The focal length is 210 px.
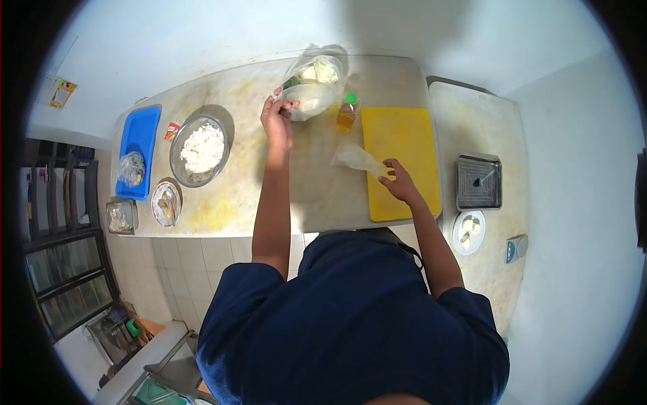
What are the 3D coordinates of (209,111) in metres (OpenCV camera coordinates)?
(-0.536, -0.385, 0.701)

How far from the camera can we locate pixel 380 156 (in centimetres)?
76.5

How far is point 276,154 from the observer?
435 mm

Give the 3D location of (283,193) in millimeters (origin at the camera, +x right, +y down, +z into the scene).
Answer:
(-116, -19, 457)

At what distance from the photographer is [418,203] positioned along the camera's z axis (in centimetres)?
52.0

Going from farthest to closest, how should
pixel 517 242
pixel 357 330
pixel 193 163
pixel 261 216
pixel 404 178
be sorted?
pixel 517 242 > pixel 193 163 > pixel 404 178 > pixel 261 216 > pixel 357 330

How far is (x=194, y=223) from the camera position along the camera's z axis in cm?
73.6

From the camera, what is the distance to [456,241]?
79.5cm

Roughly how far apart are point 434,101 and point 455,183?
377mm

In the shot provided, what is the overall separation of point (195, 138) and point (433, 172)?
0.980 m

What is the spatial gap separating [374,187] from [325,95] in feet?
1.217

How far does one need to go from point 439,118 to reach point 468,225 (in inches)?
19.23

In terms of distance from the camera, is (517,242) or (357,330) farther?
(517,242)

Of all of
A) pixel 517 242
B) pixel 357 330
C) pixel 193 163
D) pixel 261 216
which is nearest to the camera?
pixel 357 330

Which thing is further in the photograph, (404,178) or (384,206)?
(384,206)

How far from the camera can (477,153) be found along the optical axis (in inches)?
31.55

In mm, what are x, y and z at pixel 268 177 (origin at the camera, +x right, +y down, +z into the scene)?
(-148, -54, 438)

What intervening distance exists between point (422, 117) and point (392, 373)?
86.4cm

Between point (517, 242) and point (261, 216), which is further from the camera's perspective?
point (517, 242)

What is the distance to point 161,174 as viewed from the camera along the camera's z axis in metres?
0.711

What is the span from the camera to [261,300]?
0.255m

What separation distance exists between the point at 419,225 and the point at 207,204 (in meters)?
0.780

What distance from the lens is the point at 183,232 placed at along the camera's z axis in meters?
0.738
